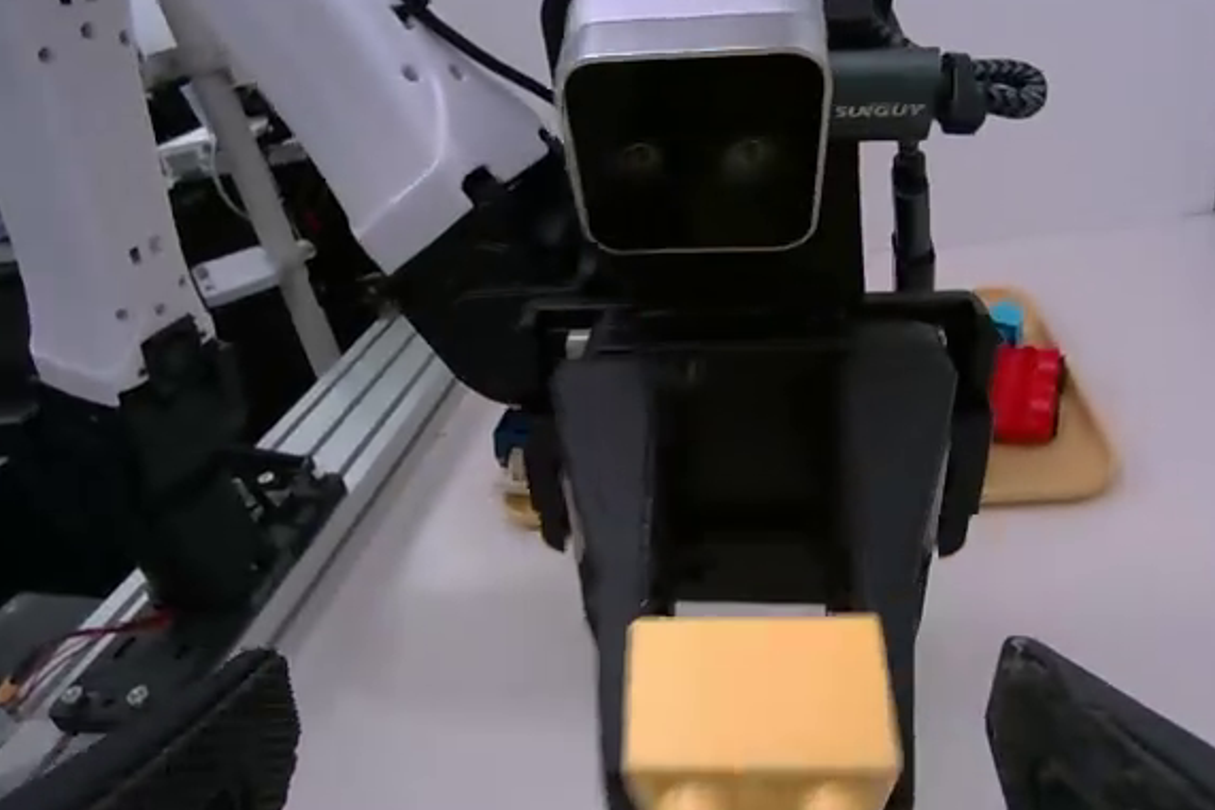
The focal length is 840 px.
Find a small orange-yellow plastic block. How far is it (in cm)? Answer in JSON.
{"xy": [762, 719], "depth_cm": 9.9}
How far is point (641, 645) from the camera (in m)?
0.107
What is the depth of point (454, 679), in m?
0.443
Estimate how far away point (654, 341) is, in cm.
16.8
